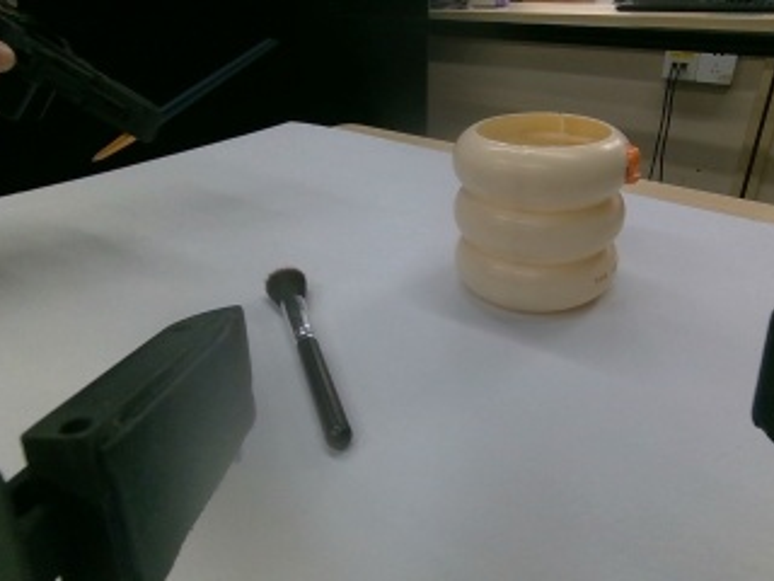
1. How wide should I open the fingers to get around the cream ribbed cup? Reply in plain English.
The width of the cream ribbed cup is 9.5 centimeters.
